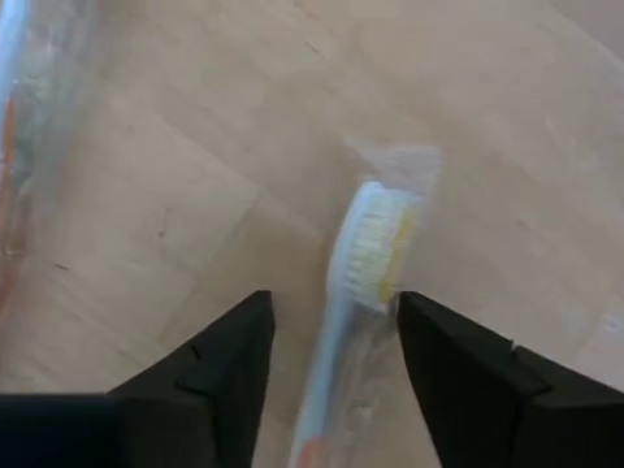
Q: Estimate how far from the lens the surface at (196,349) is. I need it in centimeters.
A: 6cm
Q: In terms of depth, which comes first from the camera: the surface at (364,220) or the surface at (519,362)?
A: the surface at (519,362)
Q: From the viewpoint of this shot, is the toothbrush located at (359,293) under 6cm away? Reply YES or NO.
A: NO
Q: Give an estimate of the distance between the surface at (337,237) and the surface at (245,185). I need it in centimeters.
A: 2cm
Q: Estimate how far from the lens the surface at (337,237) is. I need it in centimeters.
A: 9cm
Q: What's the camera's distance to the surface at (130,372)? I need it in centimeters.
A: 8cm
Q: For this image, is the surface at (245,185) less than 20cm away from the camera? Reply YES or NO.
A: YES
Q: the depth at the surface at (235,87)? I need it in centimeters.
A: 9cm
